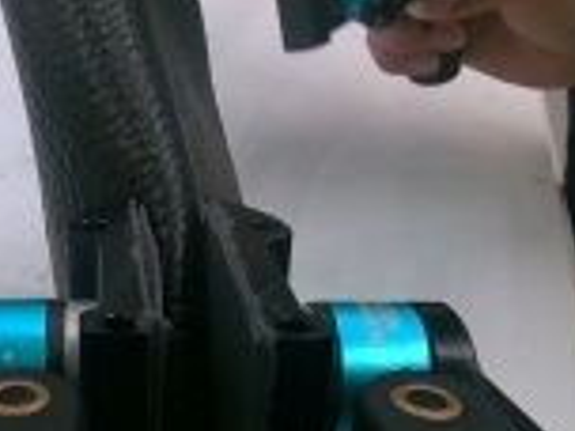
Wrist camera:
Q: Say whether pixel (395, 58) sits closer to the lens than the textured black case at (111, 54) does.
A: No
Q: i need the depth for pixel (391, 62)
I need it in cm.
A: 38
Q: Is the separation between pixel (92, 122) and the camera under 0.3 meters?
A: Yes
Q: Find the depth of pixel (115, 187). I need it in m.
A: 0.13
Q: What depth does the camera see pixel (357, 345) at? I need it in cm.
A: 9
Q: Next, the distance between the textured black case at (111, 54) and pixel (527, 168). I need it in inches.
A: 13
